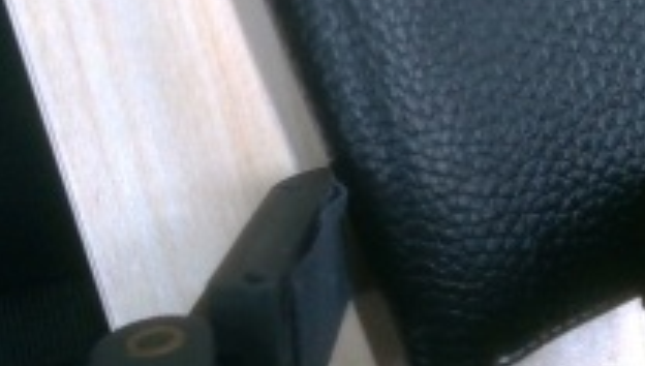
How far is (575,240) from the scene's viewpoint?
100 mm

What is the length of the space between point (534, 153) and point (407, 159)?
0.020 metres

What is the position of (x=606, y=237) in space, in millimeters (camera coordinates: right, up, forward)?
(42, -8, 94)

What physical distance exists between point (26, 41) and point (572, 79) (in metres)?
0.082

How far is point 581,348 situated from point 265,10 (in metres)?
0.078

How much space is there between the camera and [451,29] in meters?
0.100

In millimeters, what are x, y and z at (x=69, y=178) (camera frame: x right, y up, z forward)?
(-37, 1, 108)

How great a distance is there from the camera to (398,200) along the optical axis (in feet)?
0.330

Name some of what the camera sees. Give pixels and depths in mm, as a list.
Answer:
- black leather wallet (612, 1): 102 mm

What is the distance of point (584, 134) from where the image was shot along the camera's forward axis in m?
0.103

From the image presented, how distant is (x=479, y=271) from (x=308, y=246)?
0.128ft

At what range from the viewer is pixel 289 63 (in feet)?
0.346

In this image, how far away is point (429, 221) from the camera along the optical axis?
0.336 ft

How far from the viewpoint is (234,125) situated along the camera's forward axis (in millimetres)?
108

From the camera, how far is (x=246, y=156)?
4.26 inches
